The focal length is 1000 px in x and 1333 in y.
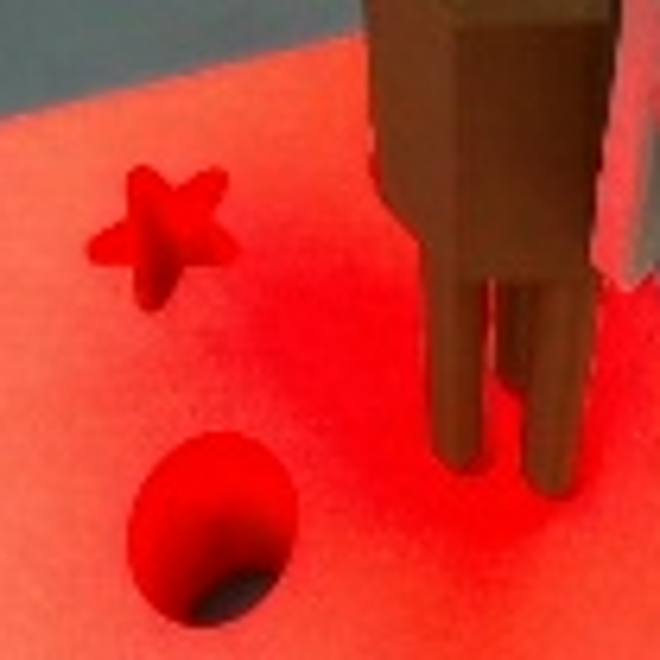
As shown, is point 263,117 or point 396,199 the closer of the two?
point 396,199

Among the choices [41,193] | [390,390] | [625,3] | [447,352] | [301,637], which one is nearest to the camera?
[625,3]

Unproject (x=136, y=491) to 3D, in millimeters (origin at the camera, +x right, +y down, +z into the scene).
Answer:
(-41, 26, 222)

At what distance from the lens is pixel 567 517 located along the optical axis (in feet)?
0.686

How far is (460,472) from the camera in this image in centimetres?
21.3

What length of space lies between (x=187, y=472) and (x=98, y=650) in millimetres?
38

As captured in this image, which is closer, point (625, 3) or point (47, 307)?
point (625, 3)

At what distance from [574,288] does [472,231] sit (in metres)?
0.029

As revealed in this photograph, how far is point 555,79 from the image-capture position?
0.124 m

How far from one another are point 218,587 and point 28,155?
0.323 ft

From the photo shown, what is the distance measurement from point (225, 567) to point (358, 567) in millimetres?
60

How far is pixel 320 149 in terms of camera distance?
0.868 feet

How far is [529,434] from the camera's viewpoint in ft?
0.625

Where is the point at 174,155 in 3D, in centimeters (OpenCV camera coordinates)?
(-4.0, -3.5, 26.8)

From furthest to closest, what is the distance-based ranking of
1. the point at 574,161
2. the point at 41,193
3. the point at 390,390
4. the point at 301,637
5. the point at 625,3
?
the point at 41,193 > the point at 390,390 > the point at 301,637 > the point at 574,161 > the point at 625,3

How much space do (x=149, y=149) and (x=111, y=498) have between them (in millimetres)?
79

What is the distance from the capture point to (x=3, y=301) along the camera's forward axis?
0.250 m

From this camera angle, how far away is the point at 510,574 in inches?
8.06

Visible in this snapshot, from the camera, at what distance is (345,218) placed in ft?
0.830

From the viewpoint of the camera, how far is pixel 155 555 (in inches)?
9.10

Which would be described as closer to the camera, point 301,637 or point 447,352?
point 447,352

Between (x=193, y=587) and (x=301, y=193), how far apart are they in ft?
0.257

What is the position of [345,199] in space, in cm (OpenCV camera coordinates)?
(0.5, -2.5, 25.6)
